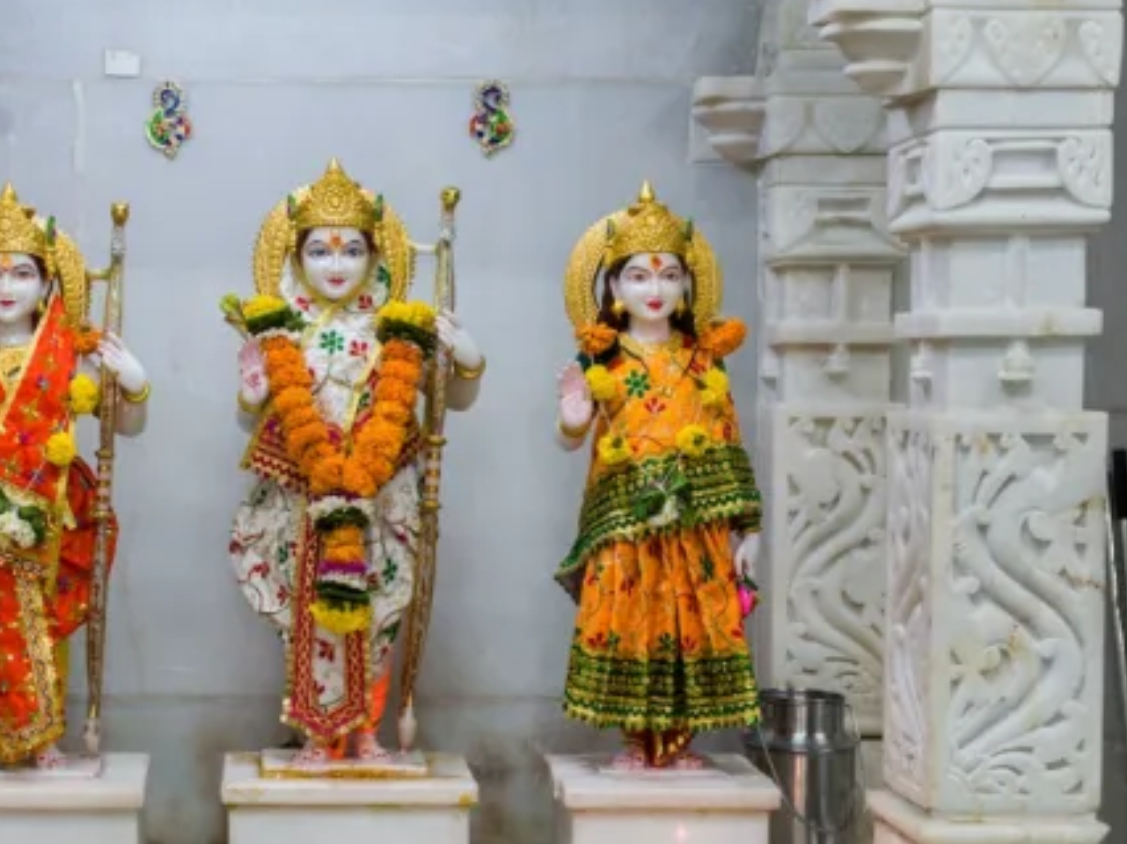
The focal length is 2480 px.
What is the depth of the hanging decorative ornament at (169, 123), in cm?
584.4
